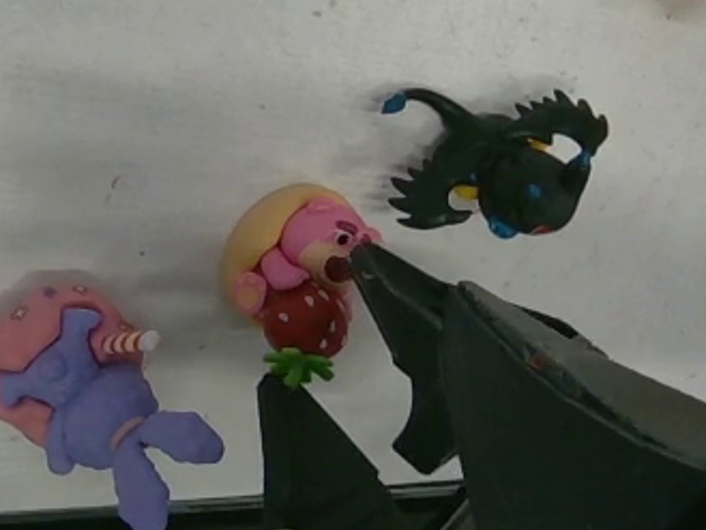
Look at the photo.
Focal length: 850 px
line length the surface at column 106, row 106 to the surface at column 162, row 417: 10.9 centimeters
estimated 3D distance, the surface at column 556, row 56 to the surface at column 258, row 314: 17.3 centimeters
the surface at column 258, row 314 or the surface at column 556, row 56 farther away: the surface at column 556, row 56
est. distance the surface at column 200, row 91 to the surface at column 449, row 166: 10.2 centimeters
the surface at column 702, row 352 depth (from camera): 49.8 centimeters
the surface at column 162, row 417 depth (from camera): 26.7 centimeters
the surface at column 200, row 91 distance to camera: 30.1 centimeters
